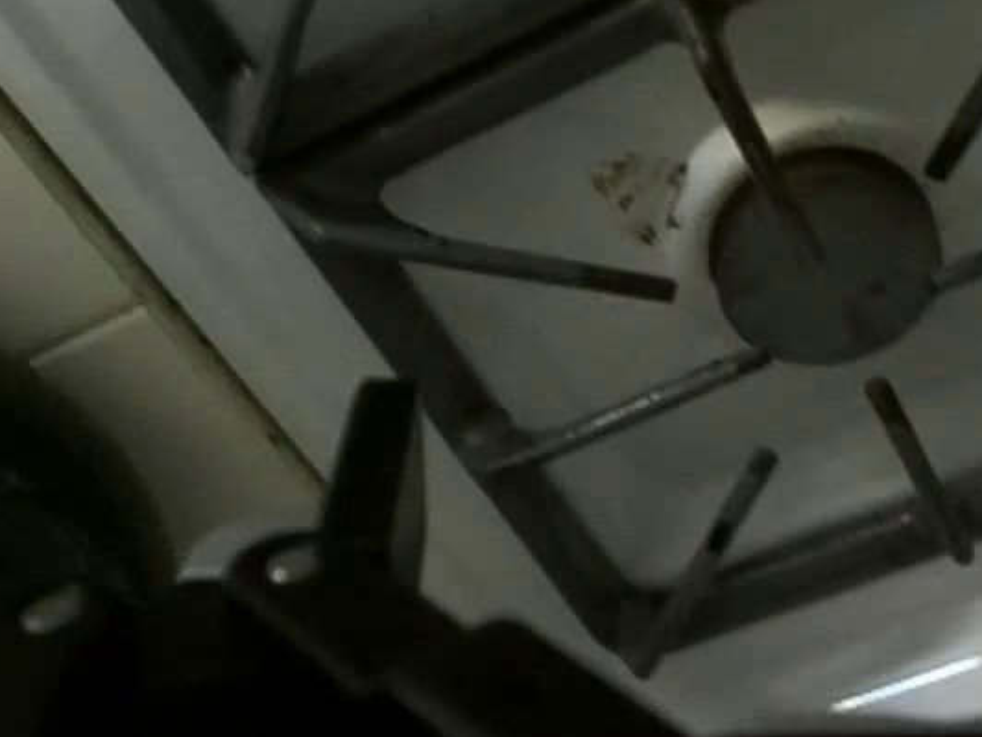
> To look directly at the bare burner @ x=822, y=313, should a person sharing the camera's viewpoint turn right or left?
right
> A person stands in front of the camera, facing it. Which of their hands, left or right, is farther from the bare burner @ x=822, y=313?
right
